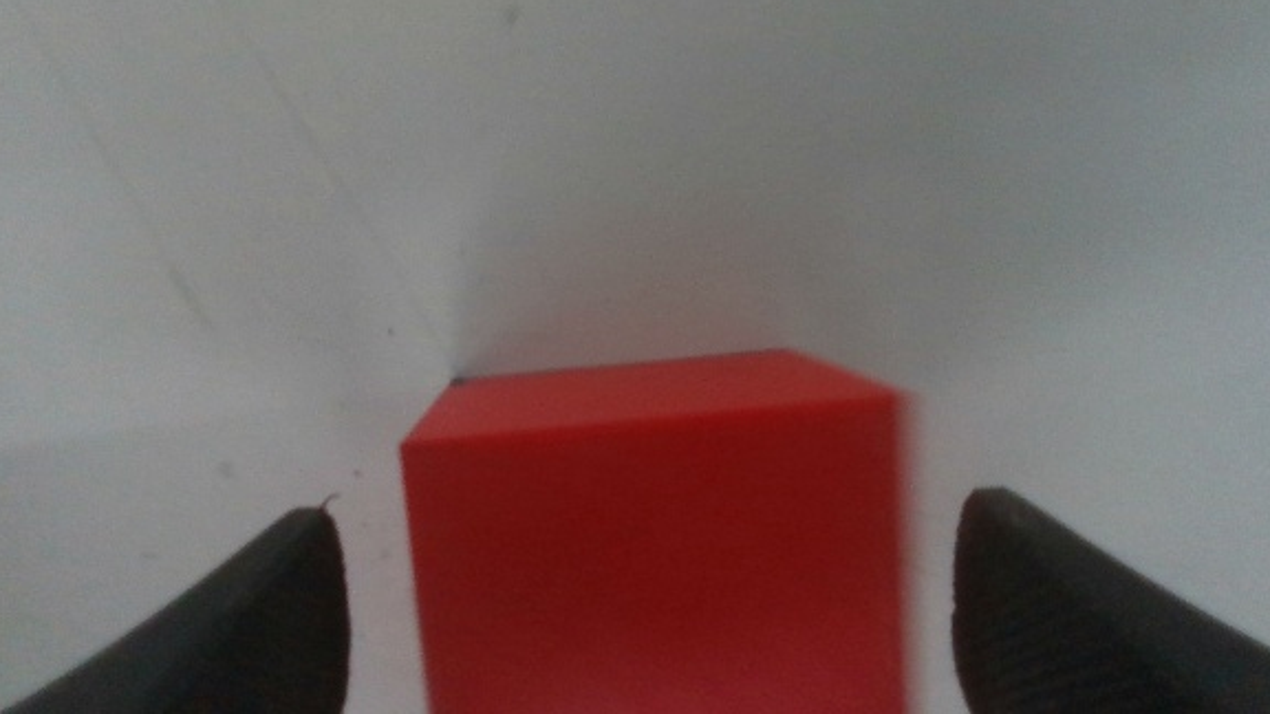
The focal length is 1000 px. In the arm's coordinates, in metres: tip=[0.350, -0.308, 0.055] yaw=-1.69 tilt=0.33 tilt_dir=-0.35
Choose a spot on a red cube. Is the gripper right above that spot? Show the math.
Red cube: at (651, 525)
Where the gripper would land: (659, 562)
Gap right in the image ≈ -0.001 m
Gap up in the image ≈ 0.007 m
Image right, in the arm's axes = (cos(yaw), sin(yaw)) = (cos(-1.69), sin(-1.69)) = (-0.119, -0.993)
Image up, in the arm's axes = (-sin(yaw), cos(yaw)) = (0.993, -0.119)
Move = gap right × image right + gap up × image up = -0.001 × (-0.119, -0.993) + 0.007 × (0.993, -0.119) = (0.007, 0.000) m
Goal = tip + move = (0.350, -0.308) + (0.007, 0.000) = (0.357, -0.308) m
Length of the move = √(0.007² + 0.000²) = 0.007 m
Lined up (within 0.02 m)? 0.007 < 0.02, so yes
